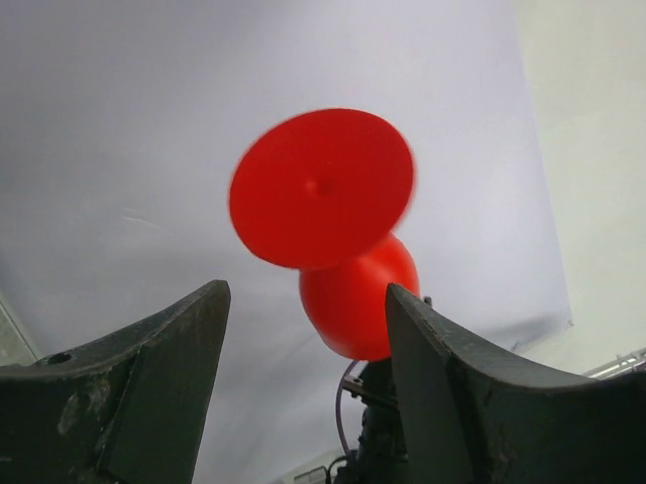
Input: Tell me how far into the scene the spot at pixel (596, 343) sits, measured from the camera. (in cm) Return JSON.
Output: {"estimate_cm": 85.2}
Input: What depth would a depth sensor at the camera report for the spot at pixel (77, 284) (cm)? Return JSON.
Output: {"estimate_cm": 59.9}
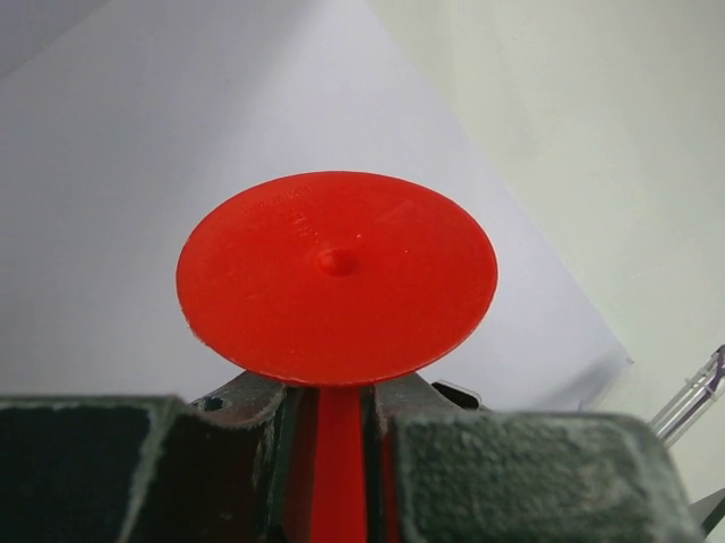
Input: Tell me how far into the scene the spot at pixel (595, 319) sits, measured from the camera. (in cm) Return JSON.
Output: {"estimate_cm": 79.7}
Input: What depth would a depth sensor at the camera report for the spot at pixel (642, 204) (cm)? Return JSON.
Output: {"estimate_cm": 82.2}
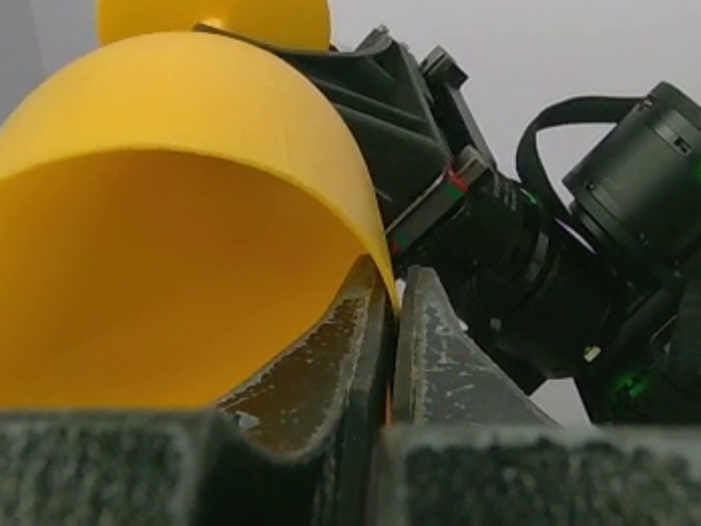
Input: Tell me how far into the scene the spot at pixel (242, 360) sits, measured from the camera. (in cm) Return JSON.
Output: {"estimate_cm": 18.4}
Input: What depth would a depth sensor at the camera report for the spot at pixel (372, 372) (cm)? Return JSON.
Output: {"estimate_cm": 9.9}
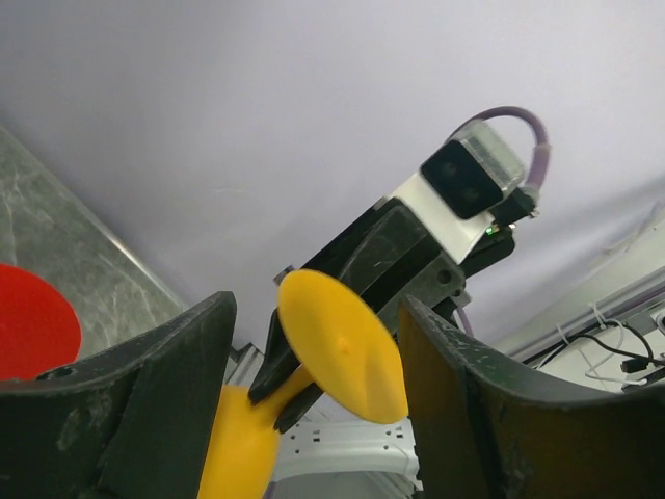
Input: Tell me how far into the scene the spot at pixel (144, 24) sits, measured from the camera. (in cm) Return JSON.
Output: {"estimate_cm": 63.1}
Input: What depth would a depth sensor at the camera report for the spot at pixel (292, 341) (cm)? Return JSON.
Output: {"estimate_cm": 14.5}
